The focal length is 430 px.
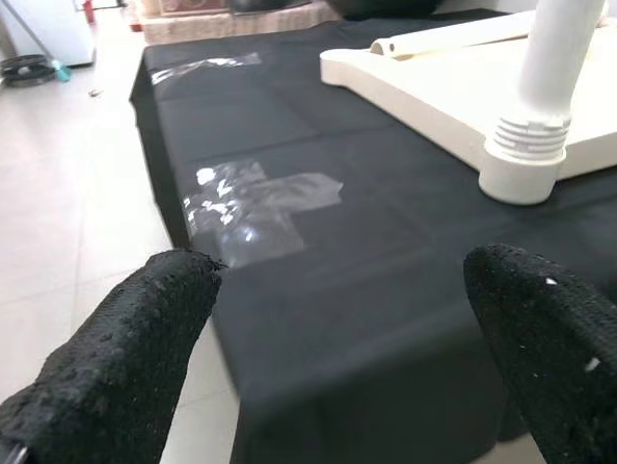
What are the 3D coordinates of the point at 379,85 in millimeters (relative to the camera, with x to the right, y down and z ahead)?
(81, -167, 480)

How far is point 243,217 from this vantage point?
0.333 meters

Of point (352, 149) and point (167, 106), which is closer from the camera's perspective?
point (352, 149)

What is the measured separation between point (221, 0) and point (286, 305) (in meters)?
1.089

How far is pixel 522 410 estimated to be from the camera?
0.079m

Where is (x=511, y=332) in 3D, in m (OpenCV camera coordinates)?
(0.040, 0.020, 0.082)

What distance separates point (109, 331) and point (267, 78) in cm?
59.5

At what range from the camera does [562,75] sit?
0.263 m

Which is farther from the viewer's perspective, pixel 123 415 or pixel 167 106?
pixel 167 106

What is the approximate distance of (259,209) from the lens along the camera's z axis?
34.1cm

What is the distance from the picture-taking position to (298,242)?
11.96 inches

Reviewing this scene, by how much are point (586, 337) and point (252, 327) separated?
0.646 feet

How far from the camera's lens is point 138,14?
3.591ft

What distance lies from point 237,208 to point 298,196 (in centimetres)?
5.2

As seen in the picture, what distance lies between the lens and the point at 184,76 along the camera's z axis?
0.647 metres

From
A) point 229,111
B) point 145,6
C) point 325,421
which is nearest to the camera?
point 325,421

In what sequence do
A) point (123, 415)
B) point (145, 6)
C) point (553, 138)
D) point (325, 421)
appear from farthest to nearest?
point (145, 6) > point (553, 138) > point (325, 421) > point (123, 415)

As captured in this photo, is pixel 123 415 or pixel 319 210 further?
pixel 319 210

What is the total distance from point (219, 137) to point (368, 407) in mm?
332

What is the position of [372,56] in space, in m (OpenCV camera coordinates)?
(0.082, -0.224, 0.537)

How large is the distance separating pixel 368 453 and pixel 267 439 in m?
0.066

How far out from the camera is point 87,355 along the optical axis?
60 mm

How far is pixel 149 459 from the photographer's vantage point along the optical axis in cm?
7.0
